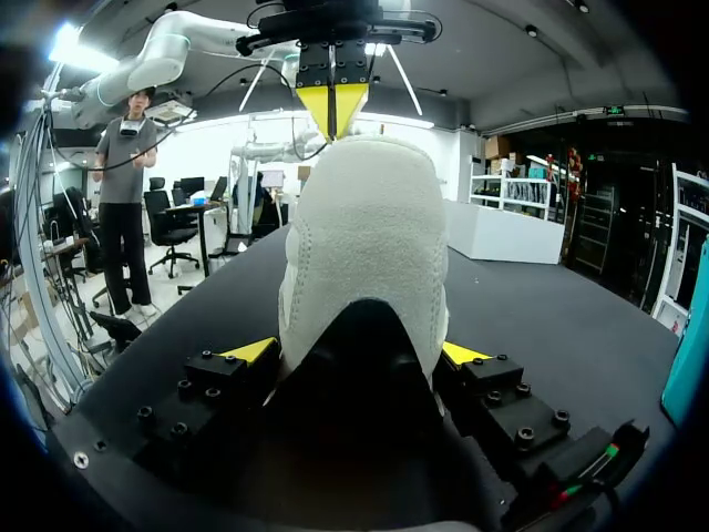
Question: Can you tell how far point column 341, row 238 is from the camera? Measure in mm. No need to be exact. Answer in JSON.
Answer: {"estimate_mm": 76}

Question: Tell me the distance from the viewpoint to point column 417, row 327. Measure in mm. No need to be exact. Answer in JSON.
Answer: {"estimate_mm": 77}

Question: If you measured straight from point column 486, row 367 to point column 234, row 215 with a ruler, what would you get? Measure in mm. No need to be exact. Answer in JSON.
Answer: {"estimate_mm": 2337}

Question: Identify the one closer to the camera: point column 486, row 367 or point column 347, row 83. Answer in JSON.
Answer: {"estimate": "point column 486, row 367"}

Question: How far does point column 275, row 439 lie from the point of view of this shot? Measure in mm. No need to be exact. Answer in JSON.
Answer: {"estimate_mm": 76}

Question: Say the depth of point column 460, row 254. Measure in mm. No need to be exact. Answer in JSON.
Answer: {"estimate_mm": 434}

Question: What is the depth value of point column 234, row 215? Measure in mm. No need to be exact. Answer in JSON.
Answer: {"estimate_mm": 2007}

